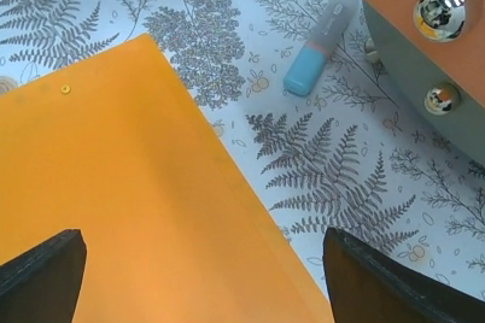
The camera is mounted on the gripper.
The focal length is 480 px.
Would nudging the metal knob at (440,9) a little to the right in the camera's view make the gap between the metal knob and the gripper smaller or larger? Larger
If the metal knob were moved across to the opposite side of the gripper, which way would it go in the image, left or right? Left
